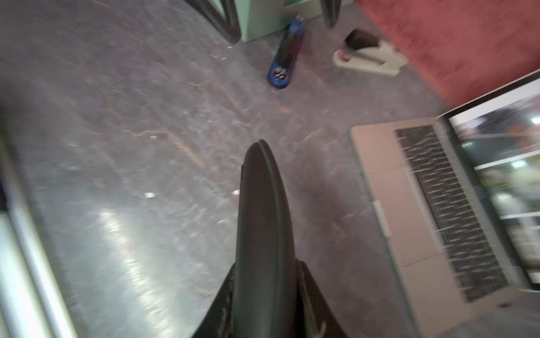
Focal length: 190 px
Prompt: The spot at (x=208, y=169): more than 60 centimetres from the lens or not?
Response: no

Prompt: Camera-to-spot at (x=340, y=199) range? A rough figure will do. Don't use digits.
Response: thirty centimetres

Prompt: How far back from the lens is the spot at (x=387, y=192)? A rough figure will do. Don't use digits.
Response: thirty-one centimetres

Prompt: Would you say the spot at (x=291, y=86) or the spot at (x=132, y=108) is farther from the camera?
Response: the spot at (x=291, y=86)

Prompt: What is the distance between the camera and the spot at (x=210, y=164)? A rough figure will do. Don't use digits.
Response: twenty-eight centimetres

Prompt: Tell me the distance from the camera to the spot at (x=169, y=68). A rough figure will do. Don't use digits.
Response: thirty-two centimetres

